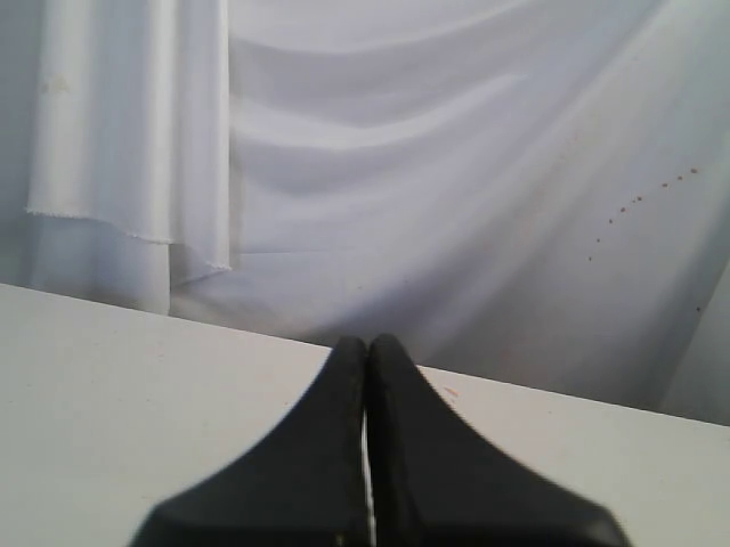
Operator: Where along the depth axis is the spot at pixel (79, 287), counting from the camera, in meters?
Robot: 0.872 meters.
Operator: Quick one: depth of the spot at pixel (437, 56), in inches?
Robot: 30.0 inches.
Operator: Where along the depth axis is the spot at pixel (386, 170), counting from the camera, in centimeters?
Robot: 82.0 centimeters.
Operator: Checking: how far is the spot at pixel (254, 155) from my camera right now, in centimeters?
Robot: 83.5 centimeters.
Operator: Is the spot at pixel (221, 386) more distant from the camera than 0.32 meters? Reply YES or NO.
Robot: YES.
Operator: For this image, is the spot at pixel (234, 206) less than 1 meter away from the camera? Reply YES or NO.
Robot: YES.
